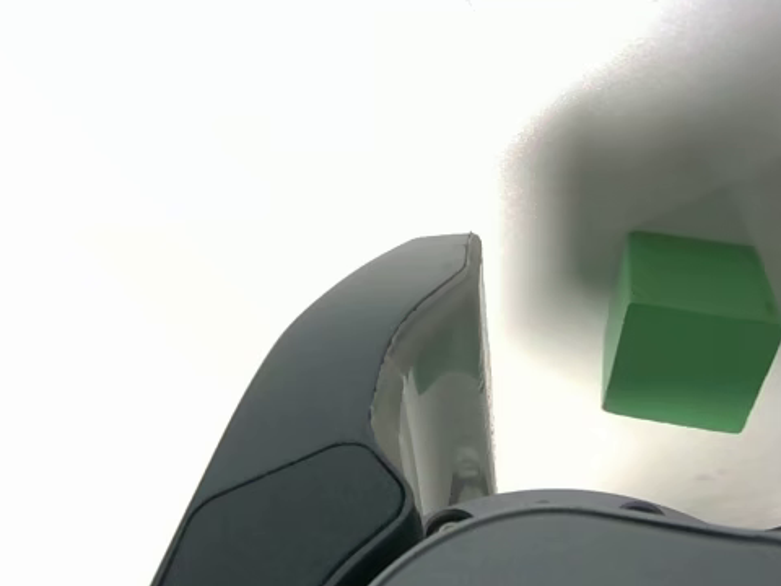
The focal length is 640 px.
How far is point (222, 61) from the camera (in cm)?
18.9
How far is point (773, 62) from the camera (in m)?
0.161
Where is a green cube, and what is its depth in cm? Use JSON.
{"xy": [690, 331], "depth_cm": 16.4}
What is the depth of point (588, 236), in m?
0.199
